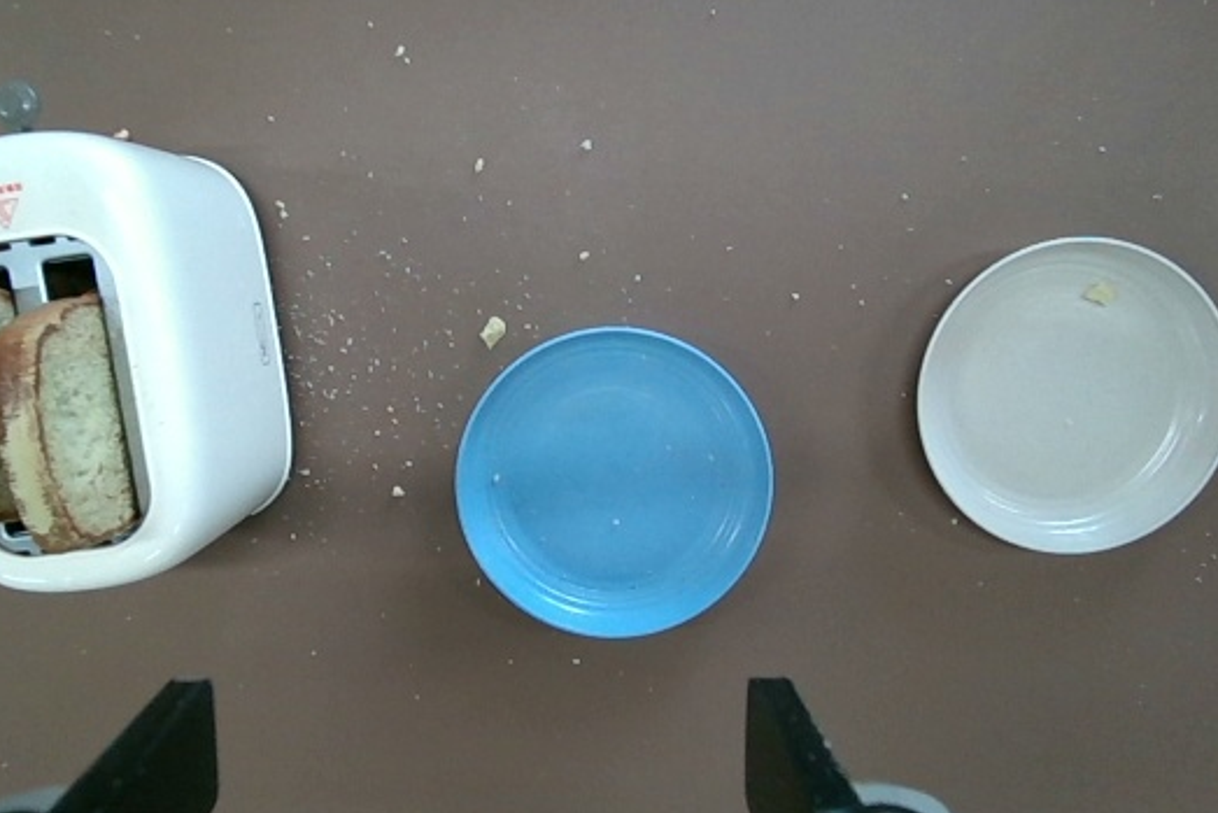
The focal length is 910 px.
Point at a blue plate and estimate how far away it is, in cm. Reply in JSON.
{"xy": [613, 469], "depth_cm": 58.0}
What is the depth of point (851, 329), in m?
0.575
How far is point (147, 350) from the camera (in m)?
0.423
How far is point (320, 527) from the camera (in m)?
0.594
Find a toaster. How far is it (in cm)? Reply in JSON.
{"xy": [50, 217], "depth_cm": 41.7}
